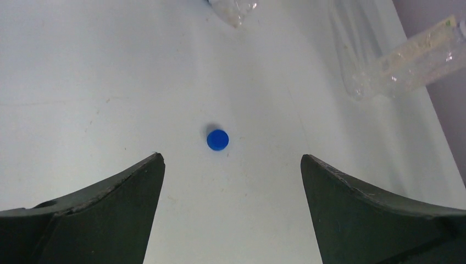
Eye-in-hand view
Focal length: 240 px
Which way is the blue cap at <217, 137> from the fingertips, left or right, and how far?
0.8 inches to the left
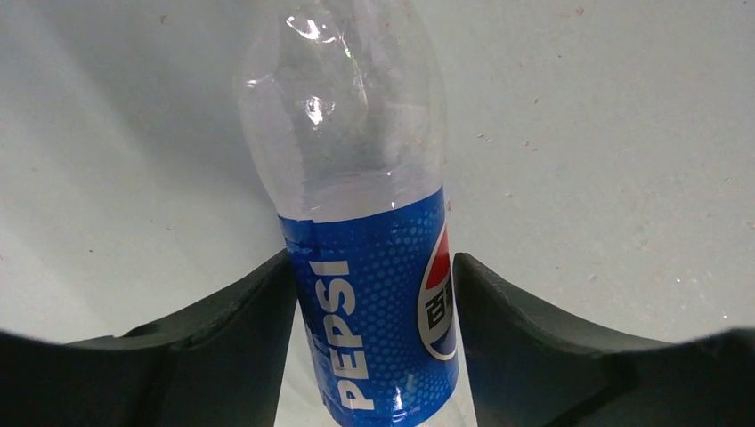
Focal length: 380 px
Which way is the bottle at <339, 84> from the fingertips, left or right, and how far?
0.5 inches to the left
